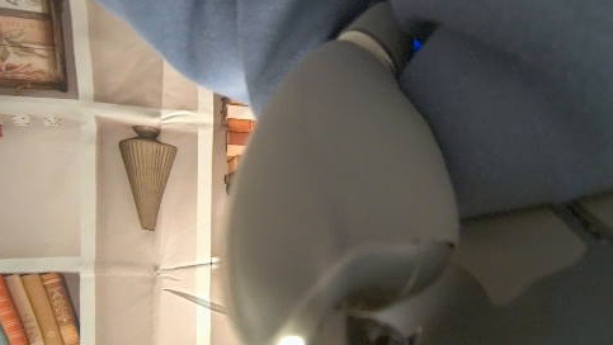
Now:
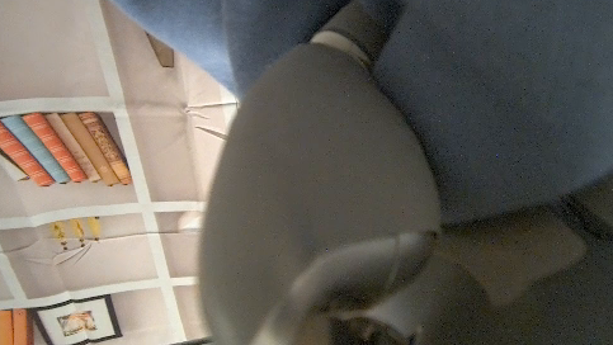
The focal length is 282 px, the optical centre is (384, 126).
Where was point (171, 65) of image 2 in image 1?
[152, 227]
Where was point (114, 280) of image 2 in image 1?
out of view
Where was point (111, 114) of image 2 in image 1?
[76, 275]
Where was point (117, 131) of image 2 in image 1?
[78, 292]
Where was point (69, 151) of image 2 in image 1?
[18, 314]
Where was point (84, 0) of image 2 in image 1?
[81, 168]
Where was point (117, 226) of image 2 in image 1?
out of view
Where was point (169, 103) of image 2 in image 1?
[141, 263]
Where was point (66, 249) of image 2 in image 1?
out of view
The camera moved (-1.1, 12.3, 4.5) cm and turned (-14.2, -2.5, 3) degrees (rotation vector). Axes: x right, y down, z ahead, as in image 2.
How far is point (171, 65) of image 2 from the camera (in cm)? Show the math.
In image 1: (152, 227)
Lens distortion: small, but non-square pixels can throw off triangulation
Depth by eye ~ 39.5 cm
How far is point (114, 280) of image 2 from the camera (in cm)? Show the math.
In image 1: out of view, so can't triangulate
Depth by eye ~ 48.7 cm
